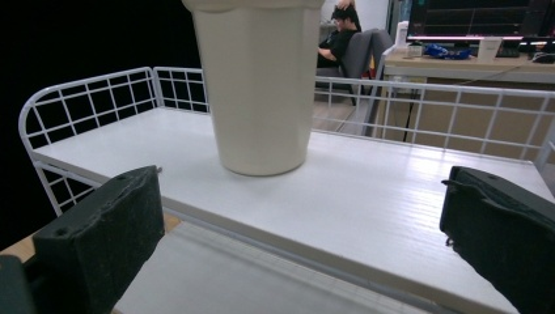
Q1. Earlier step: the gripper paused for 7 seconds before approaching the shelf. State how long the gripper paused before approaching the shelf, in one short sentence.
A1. The gripper paused for 7 seconds.

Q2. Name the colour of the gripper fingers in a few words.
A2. Black or dark grey

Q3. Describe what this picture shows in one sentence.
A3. Two dark gripper fingers are open in front of a white wire-railed shelf holding a cream-coloured container, with a seated person and a desk with a monitor in the background.

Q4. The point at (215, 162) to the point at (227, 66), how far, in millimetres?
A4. 81 mm

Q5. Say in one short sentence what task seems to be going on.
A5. A gripper seems to be reaching for, or setting down, a container on a rack.

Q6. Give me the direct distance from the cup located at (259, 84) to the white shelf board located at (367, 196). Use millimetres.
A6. 93 mm

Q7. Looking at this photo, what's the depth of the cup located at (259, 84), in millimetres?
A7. 168 mm

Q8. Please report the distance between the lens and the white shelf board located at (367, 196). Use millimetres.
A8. 172 mm

